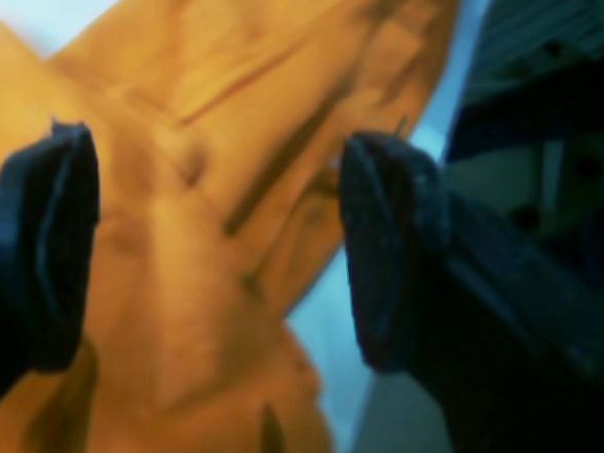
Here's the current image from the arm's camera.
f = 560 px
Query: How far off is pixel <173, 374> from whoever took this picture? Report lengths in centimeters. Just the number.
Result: 18.6
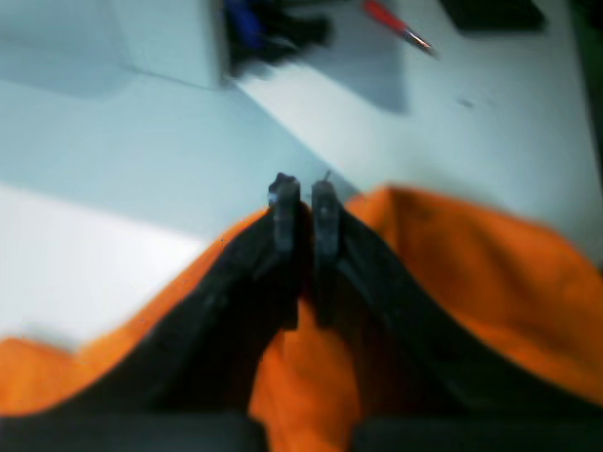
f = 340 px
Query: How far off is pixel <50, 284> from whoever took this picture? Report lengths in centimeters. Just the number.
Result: 24.3
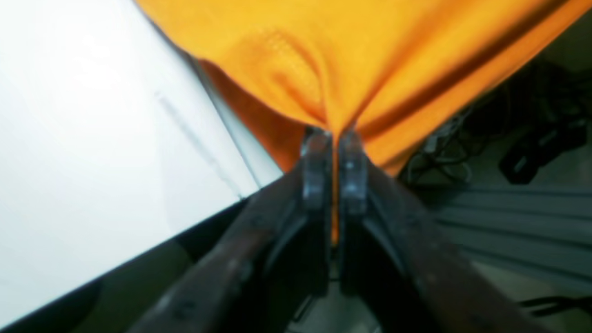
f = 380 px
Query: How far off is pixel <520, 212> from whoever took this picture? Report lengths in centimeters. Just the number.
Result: 28.9
